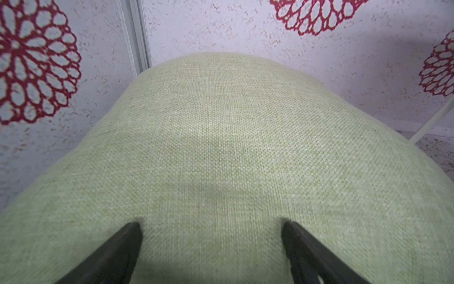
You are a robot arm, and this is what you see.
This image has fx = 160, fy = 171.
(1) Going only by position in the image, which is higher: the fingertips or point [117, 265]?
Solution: the fingertips
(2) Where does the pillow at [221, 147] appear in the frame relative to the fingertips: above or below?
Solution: above
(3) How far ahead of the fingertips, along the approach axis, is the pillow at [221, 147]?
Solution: 4.6 centimeters
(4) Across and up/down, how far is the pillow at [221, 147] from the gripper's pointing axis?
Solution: right 0.4 centimeters; up 2.7 centimeters
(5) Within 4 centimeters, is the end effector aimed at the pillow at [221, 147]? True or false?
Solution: true
